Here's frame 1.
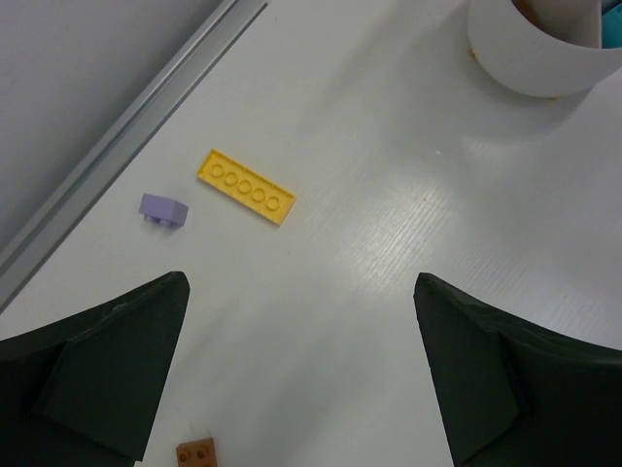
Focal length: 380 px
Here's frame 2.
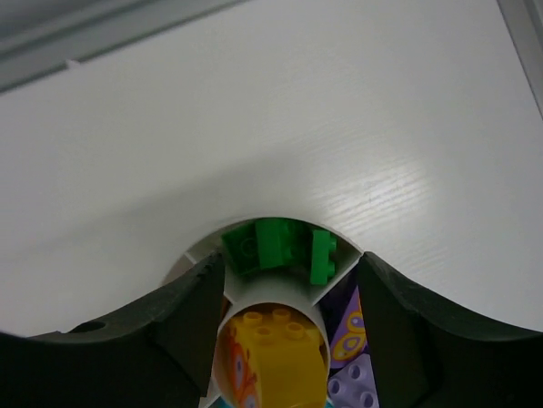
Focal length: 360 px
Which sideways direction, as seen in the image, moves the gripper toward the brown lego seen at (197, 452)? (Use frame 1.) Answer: Left
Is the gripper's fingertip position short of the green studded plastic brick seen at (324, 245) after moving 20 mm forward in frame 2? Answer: Yes
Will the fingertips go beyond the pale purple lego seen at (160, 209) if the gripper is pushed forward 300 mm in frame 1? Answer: Yes
